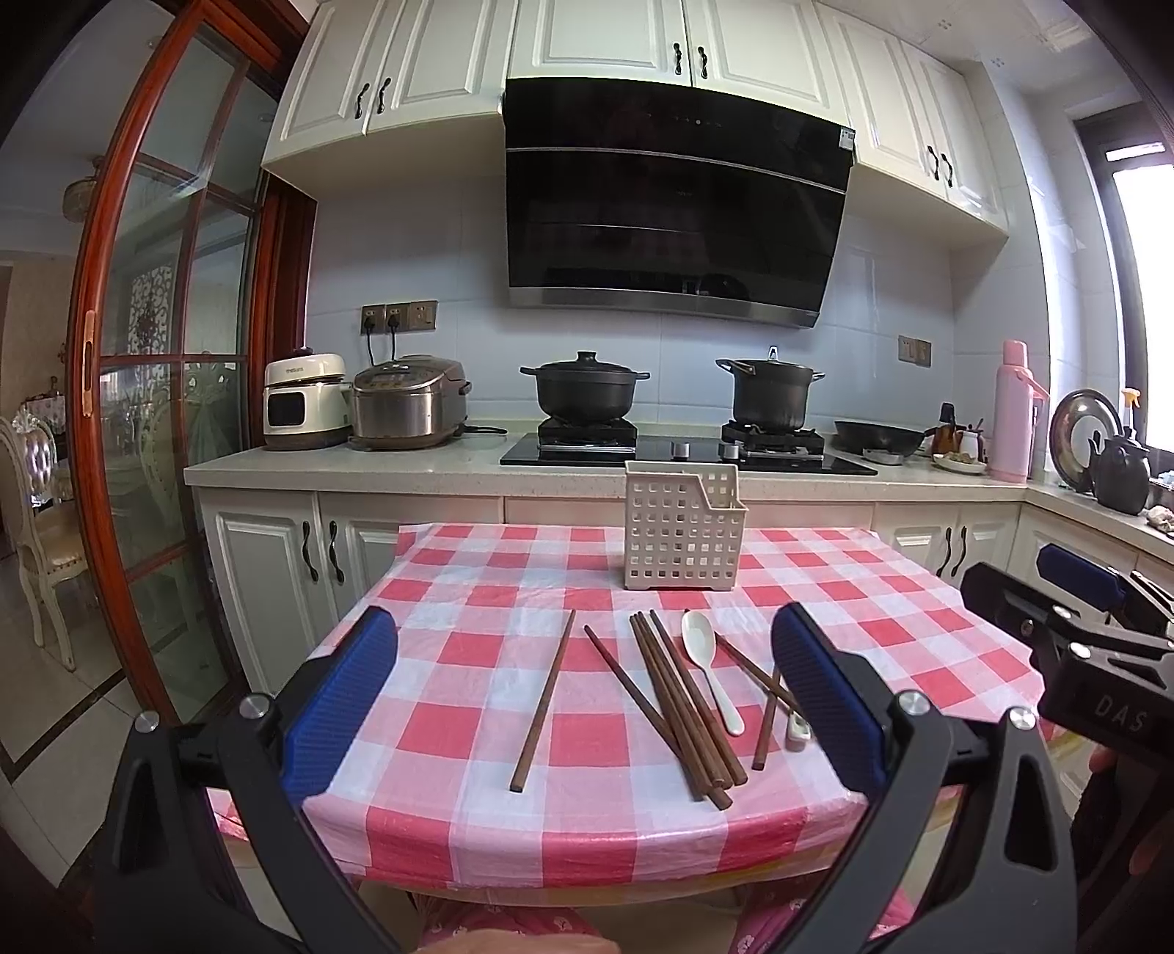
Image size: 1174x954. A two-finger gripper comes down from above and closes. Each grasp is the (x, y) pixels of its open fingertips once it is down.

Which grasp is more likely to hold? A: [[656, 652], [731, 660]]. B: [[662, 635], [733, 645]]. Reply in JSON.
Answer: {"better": "B", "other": "slips"}

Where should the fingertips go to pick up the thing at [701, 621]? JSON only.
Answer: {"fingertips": [[670, 644], [721, 641]]}

